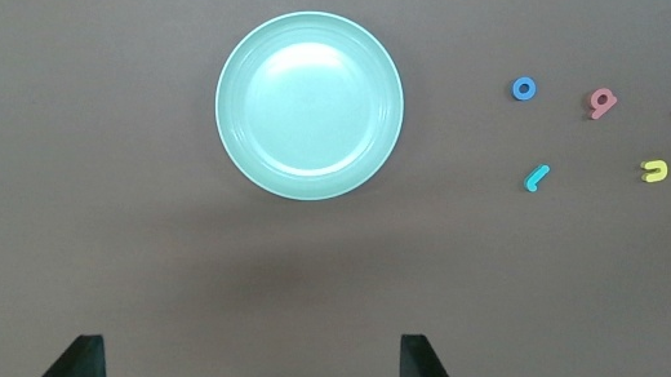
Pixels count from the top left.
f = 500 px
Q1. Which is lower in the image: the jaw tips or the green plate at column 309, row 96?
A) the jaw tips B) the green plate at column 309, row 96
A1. A

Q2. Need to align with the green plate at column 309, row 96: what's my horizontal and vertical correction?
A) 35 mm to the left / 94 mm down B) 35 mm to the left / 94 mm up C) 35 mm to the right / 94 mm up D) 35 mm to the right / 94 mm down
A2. C

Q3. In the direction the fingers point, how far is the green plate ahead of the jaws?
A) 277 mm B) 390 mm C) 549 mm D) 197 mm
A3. B

